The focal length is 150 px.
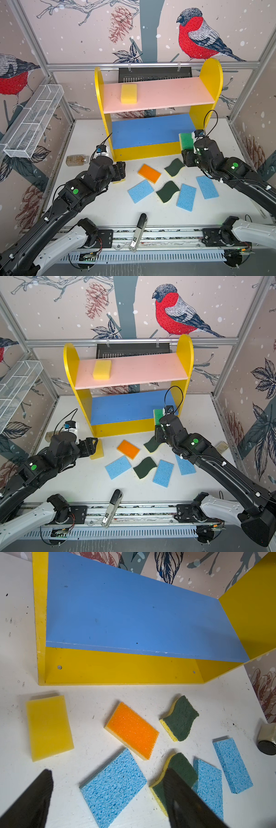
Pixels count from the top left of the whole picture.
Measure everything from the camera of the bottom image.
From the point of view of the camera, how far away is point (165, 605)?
1.210 ft

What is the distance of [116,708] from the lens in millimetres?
356

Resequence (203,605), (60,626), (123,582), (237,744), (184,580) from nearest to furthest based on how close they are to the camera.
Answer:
(60,626), (123,582), (203,605), (237,744), (184,580)

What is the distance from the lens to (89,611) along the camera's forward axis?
0.248m

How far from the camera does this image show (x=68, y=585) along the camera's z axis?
244mm

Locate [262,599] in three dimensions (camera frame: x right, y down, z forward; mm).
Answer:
(293, -207, 440)

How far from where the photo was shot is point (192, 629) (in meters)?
0.386

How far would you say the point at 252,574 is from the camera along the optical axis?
17.87 inches

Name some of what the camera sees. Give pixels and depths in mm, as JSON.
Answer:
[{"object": "yellow sponge", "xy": [50, 727], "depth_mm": 254}]

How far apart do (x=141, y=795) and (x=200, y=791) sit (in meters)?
0.147

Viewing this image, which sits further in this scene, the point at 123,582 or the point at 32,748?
the point at 123,582

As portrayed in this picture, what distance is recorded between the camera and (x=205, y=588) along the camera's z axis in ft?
2.161

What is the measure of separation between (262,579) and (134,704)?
0.418 metres

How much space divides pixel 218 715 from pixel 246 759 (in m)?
0.138

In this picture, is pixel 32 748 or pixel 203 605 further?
pixel 203 605

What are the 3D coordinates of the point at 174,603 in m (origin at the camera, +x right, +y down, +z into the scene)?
(0.084, -0.193, 0.392)

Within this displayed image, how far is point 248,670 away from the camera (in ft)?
2.714

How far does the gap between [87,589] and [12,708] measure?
0.820ft
